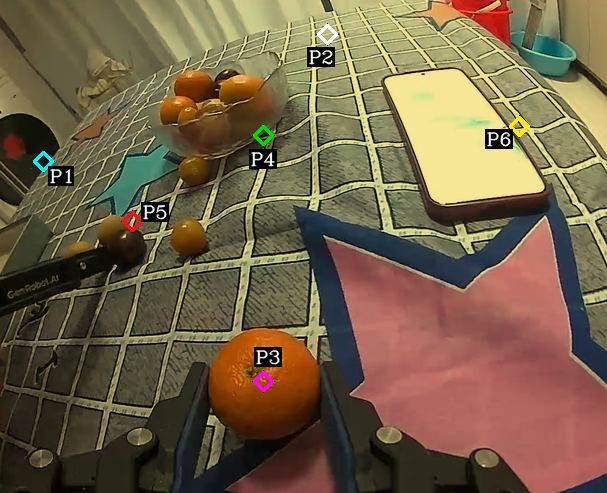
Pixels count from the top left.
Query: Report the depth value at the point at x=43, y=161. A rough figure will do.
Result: 128 centimetres
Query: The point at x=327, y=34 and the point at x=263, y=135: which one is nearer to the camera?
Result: the point at x=263, y=135
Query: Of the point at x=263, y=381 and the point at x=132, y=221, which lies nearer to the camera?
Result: the point at x=263, y=381
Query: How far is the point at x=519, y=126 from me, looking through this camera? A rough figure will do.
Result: 19 centimetres
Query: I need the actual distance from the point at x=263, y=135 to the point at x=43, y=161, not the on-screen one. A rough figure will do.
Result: 164 centimetres
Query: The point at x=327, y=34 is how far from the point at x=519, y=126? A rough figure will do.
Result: 32 centimetres
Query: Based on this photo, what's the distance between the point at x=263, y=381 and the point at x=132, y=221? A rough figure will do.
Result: 22 centimetres
